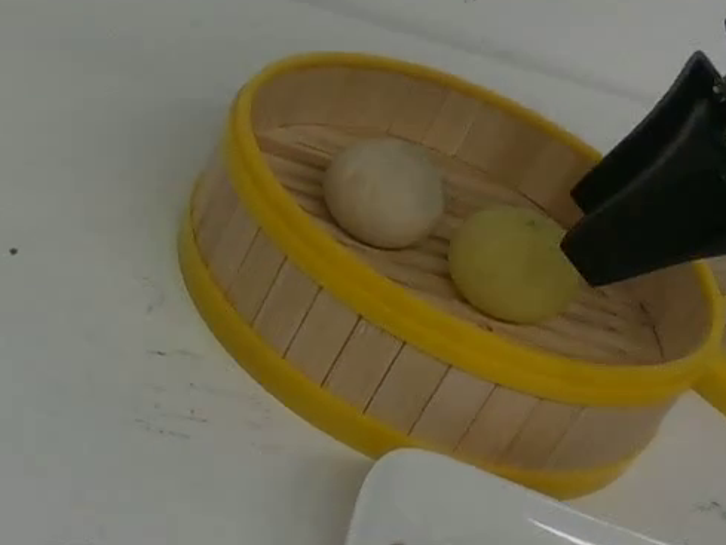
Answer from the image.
Question: Which of point column 700, row 328 and point column 300, row 472 is at the greater distance from the camera?
Answer: point column 700, row 328

Question: Which of point column 708, row 481 and point column 167, row 490 is at the greater distance from the camera?
Answer: point column 708, row 481

Question: Which of point column 205, row 429 and point column 475, row 58 is at the greater distance from the camera?
Answer: point column 475, row 58

Question: How far off is point column 224, row 524 from whoever took this picture? (in centimeters) Just the number.
Answer: 42.5

Question: How far from point column 205, row 429 is point column 708, row 481? (in centimeters) Just the number.
Answer: 23.6

